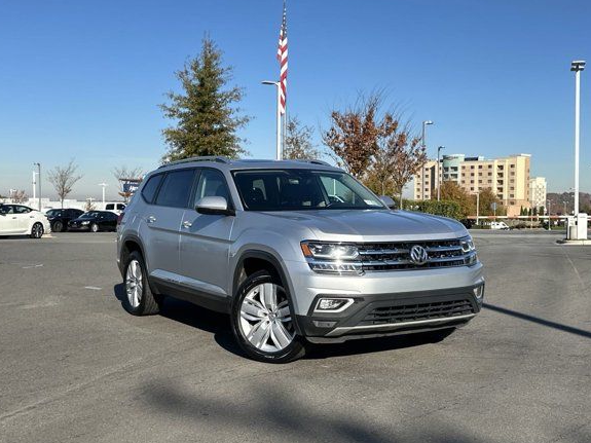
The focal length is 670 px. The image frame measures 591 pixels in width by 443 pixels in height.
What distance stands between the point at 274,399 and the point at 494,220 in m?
77.2

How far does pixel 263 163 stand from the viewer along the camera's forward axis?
23.2 ft

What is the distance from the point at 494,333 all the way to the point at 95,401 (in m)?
4.26

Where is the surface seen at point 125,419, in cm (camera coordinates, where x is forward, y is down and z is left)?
(431, 128, 109)

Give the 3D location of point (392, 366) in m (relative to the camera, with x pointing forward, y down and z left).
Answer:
(5.61, 1.22, -0.81)

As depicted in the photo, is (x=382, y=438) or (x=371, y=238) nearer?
(x=382, y=438)

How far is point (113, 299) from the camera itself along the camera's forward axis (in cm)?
971

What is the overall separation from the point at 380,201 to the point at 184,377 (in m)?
2.96

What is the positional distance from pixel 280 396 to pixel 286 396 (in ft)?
0.14

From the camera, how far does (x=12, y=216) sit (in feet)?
92.4

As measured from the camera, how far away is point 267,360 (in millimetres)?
5686

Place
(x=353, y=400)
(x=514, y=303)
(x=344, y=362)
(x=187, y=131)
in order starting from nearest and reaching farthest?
(x=353, y=400) < (x=344, y=362) < (x=514, y=303) < (x=187, y=131)

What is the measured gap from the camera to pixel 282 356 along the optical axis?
5595 millimetres

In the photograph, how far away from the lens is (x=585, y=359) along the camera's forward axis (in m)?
5.91

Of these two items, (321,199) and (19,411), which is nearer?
(19,411)

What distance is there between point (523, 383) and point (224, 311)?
273 cm

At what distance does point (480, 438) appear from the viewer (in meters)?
3.92

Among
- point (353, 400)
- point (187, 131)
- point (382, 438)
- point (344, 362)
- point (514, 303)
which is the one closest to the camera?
point (382, 438)

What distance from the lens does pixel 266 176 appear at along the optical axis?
6.84 meters

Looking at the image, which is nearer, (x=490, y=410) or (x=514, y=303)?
(x=490, y=410)

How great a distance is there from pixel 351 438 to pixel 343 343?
2448mm

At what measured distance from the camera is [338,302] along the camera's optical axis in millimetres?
5180

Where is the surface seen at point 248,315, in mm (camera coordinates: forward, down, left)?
(5857, 819, 414)
